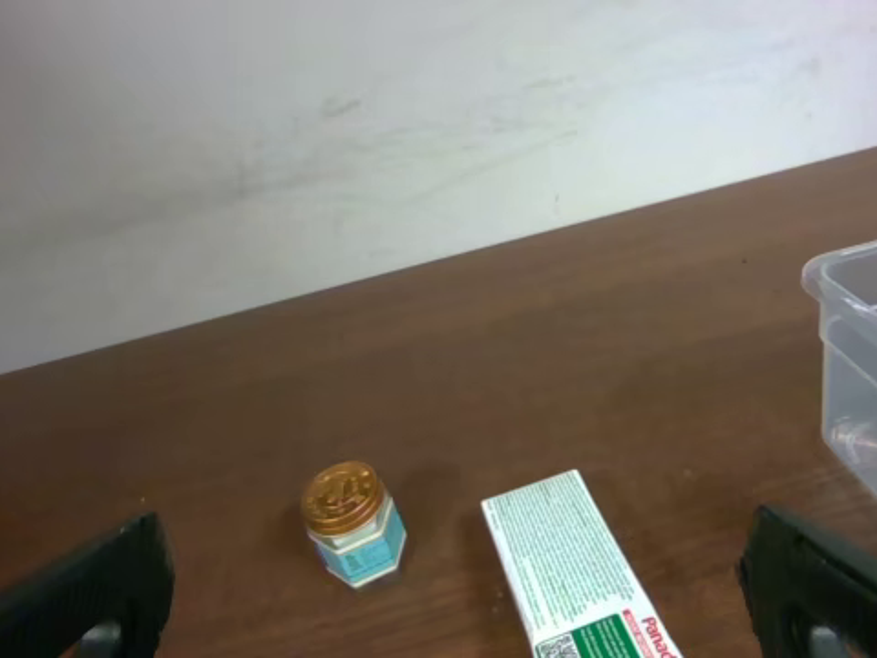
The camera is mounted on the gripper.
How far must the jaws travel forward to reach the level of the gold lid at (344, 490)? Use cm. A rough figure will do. Approx. 15 centimetres.
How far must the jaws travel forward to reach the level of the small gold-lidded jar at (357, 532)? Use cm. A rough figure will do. Approx. 14 centimetres.
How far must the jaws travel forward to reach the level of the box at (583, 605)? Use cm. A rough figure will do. Approx. 9 centimetres.
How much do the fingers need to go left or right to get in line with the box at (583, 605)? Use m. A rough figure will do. Right: 0.05 metres.
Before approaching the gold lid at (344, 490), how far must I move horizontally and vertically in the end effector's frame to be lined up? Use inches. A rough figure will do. Left: 2 inches and down: 5 inches.
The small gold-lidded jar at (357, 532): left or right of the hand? Left.
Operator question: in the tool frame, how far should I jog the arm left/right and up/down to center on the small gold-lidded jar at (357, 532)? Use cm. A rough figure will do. Left: 5 centimetres and down: 13 centimetres.
